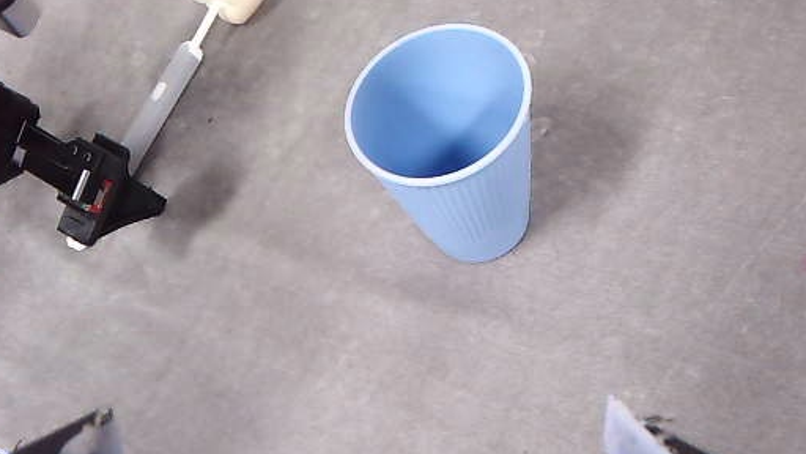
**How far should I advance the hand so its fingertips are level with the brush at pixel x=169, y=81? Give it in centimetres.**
Around 40.8 centimetres.

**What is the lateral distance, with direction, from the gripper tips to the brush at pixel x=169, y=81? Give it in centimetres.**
Left 14.1 centimetres.

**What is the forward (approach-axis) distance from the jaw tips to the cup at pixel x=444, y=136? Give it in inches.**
Around 10.1 inches.

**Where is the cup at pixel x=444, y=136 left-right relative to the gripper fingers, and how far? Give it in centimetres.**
Right 4.0 centimetres.

